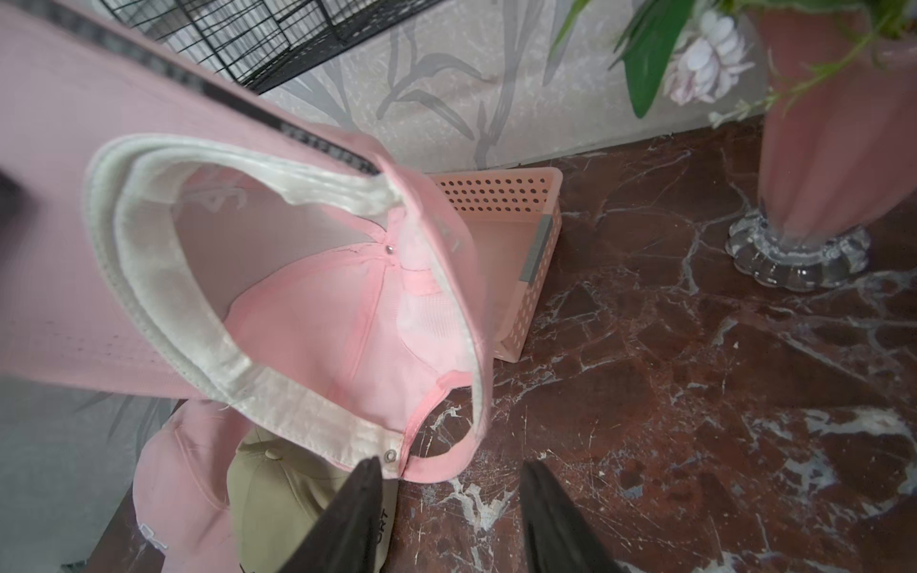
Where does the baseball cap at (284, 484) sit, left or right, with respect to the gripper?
left
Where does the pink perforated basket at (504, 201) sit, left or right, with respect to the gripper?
right
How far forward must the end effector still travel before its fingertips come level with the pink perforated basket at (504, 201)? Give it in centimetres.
about 38.8 cm
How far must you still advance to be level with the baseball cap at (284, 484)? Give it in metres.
about 0.127 m
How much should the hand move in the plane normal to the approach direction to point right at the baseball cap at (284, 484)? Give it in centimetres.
left: 15.2 cm, down: 19.5 cm
